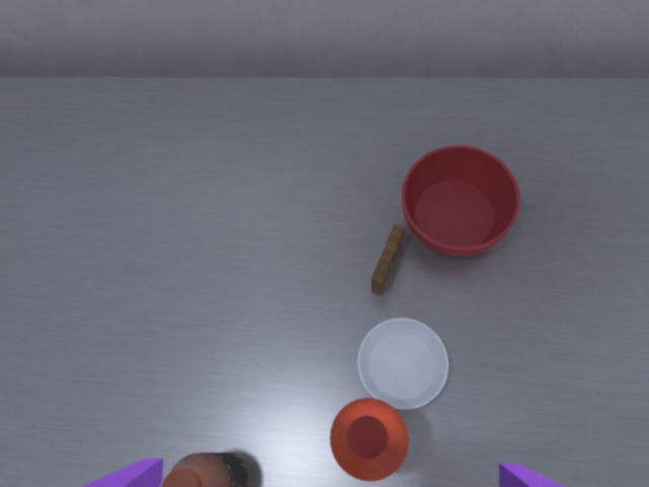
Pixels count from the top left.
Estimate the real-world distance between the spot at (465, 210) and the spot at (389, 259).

5.0 inches

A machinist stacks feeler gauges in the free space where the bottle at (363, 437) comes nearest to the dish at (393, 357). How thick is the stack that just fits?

0.2 inches

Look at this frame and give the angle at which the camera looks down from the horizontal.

68°

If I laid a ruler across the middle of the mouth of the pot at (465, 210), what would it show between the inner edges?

4.7 inches

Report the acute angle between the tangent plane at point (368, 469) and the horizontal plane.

61°

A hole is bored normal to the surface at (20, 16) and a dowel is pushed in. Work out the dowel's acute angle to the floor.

0°

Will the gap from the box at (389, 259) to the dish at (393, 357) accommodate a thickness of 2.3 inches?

No

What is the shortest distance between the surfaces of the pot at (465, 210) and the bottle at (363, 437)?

6.9 inches

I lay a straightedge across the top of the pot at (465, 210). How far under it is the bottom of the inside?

2.0 inches

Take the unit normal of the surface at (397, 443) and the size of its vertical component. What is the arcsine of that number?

29°

